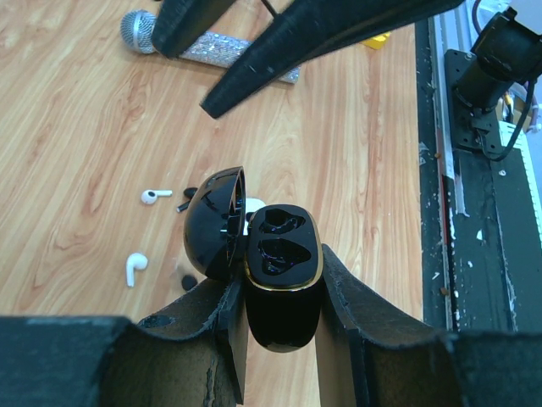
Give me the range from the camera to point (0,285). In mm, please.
roughly 338 mm
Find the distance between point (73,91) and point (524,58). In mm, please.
roughly 539 mm
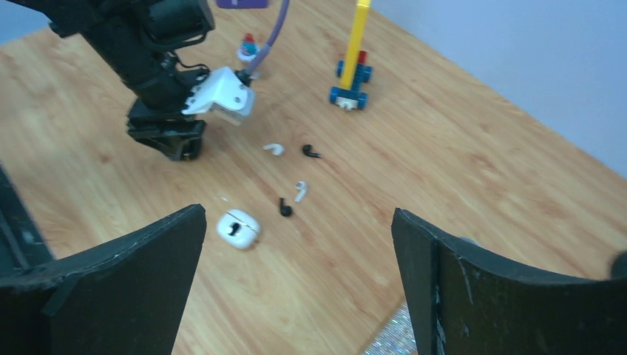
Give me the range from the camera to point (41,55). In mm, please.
roughly 568 mm
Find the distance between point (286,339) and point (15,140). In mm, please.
roughly 505 mm
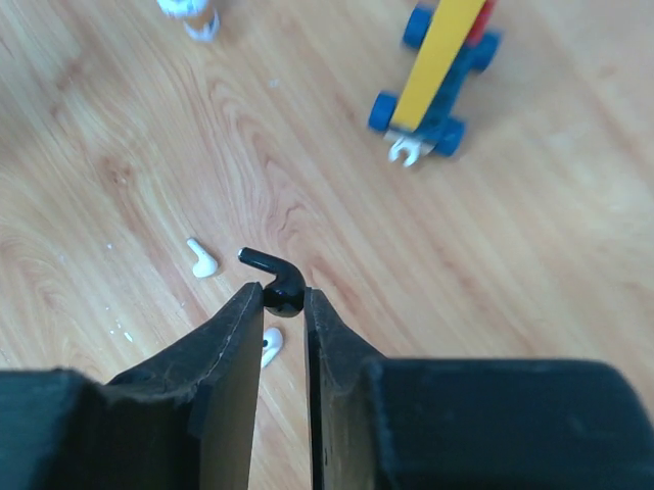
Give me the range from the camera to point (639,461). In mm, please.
roughly 31 mm
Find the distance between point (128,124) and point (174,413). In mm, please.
roughly 332 mm
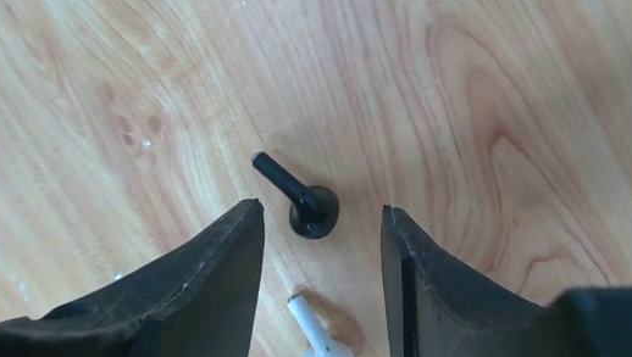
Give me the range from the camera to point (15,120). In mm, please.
roughly 186 mm
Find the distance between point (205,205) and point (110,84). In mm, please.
roughly 51 mm
